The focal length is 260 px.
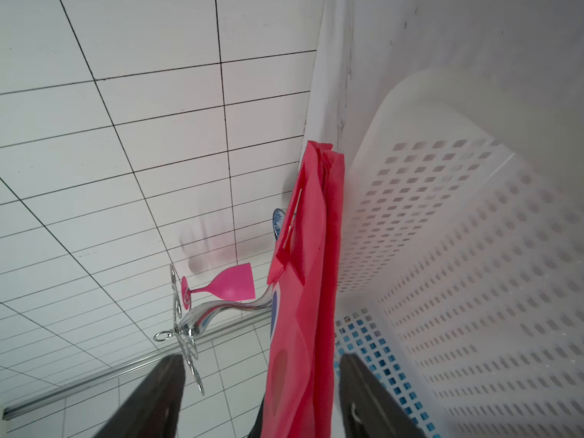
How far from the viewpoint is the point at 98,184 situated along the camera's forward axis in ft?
1.250

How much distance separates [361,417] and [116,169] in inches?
17.34

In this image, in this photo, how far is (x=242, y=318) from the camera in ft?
3.249

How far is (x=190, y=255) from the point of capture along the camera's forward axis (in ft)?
1.964

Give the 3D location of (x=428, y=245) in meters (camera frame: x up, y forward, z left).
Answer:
(-0.027, 0.292, -0.141)

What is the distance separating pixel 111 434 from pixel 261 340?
1.013 metres

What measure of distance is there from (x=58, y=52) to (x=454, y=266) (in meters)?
0.455

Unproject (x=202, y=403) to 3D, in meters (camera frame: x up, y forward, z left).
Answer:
(-0.576, 0.826, 0.301)

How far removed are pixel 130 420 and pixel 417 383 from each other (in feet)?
1.289

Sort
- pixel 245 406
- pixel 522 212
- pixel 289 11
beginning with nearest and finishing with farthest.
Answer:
pixel 522 212, pixel 289 11, pixel 245 406

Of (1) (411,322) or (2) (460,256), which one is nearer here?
(2) (460,256)

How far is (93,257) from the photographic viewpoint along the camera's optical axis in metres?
0.472

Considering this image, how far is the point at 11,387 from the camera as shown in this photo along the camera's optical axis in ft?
2.139

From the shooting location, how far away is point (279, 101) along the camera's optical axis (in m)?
0.408

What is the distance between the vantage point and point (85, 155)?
34.0cm

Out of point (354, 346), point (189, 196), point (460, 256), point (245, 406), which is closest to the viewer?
point (460, 256)

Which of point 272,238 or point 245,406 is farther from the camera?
point 245,406

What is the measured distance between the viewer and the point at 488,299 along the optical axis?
0.249 metres

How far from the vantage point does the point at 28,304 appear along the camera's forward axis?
1.557ft

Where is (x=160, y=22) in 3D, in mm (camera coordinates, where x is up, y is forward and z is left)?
(203, 271, 147)

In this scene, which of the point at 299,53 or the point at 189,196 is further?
the point at 189,196

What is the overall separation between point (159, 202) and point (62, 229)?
16.6cm

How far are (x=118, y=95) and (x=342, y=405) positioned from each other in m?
0.378
